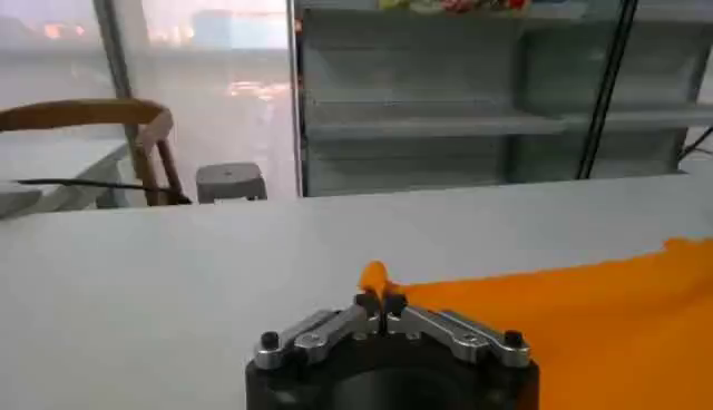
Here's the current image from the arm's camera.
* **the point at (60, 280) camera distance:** 0.31 metres
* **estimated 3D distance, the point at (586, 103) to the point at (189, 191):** 1.63 metres
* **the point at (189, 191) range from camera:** 1.69 metres
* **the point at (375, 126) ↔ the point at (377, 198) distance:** 0.72 metres
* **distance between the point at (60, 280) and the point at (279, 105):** 1.41 metres
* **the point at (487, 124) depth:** 1.21 metres
